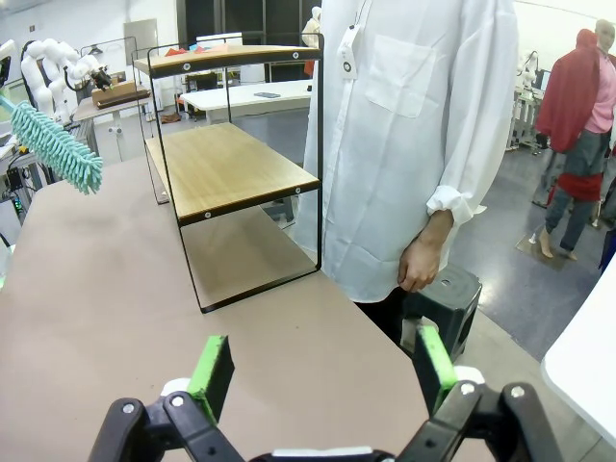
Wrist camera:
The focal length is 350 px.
Question: Could you estimate how far the surface at [288, 269] is from the camera? Measure in centimetres. No need to be exact.
Answer: 58 centimetres

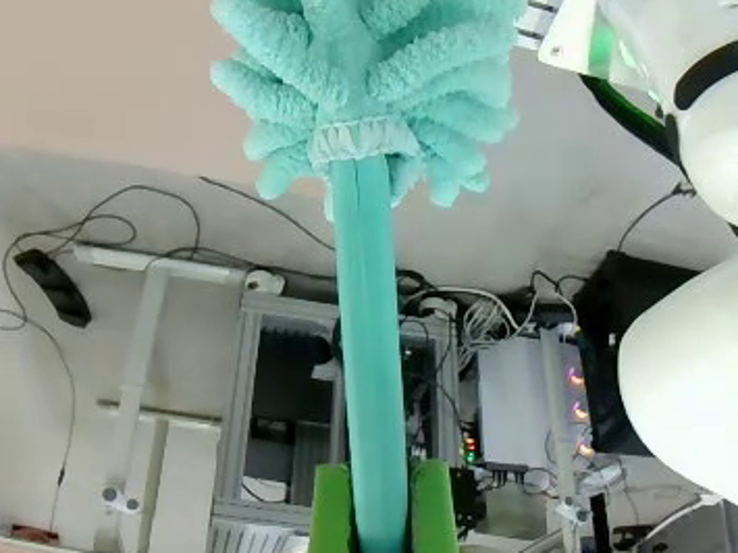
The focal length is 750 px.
Question: Could you estimate how far the surface at [265, 427] is from the camera? Measure in centimetres. No need to be exact.
Answer: 227 centimetres

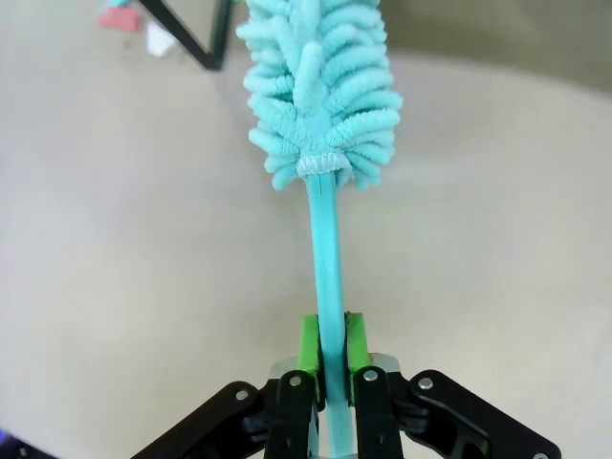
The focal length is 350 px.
Question: Could you estimate how far the surface at [75, 325] is from the camera? Measure in centimetres. No need to be exact.
Answer: 25 centimetres

